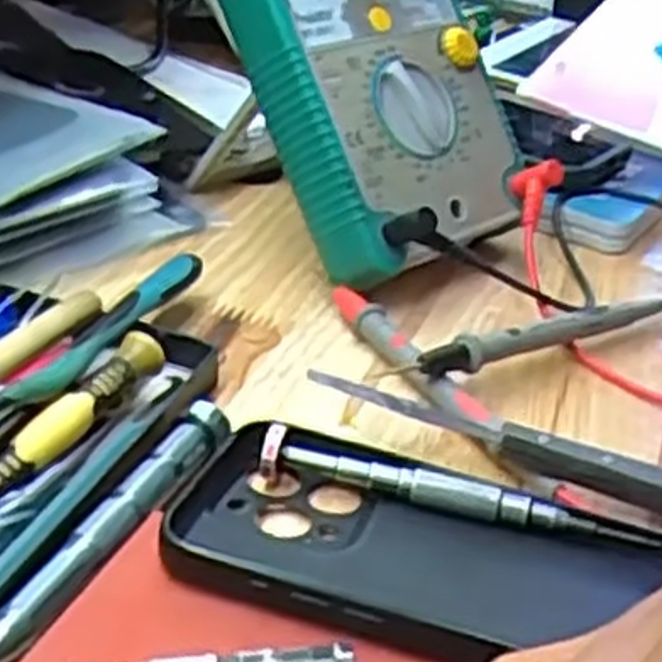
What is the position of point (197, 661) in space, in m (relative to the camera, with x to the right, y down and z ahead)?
(-0.032, 0.079, 0.286)

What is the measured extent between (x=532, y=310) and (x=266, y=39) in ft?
0.489

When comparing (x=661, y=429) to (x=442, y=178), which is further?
(x=442, y=178)

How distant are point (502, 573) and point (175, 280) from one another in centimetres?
16.3

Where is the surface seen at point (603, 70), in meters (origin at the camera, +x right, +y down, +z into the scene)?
(0.149, -0.142, 0.624)

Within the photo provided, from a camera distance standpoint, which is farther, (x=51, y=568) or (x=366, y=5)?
(x=366, y=5)

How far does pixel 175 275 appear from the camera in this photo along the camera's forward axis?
422 mm

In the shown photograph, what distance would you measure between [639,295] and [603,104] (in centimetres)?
12.7

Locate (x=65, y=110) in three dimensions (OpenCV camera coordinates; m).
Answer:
(-0.113, -0.093, 0.490)

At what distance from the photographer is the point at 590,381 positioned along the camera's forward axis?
1.399 feet

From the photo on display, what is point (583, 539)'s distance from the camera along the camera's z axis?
34.2 centimetres

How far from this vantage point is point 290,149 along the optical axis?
449mm

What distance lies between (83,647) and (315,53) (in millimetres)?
243

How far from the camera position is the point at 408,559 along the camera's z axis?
0.327 m

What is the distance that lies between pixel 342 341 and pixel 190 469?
0.109 m

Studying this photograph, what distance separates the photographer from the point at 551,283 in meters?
0.502

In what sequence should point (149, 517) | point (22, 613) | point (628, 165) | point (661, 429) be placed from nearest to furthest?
point (22, 613) < point (149, 517) < point (661, 429) < point (628, 165)

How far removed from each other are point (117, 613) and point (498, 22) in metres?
0.621

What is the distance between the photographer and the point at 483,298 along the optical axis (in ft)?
1.534

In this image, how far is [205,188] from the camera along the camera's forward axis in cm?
55.6

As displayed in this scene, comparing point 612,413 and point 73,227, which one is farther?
point 73,227

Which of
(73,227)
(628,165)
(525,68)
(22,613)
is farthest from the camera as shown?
(525,68)

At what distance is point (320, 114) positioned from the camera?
434mm
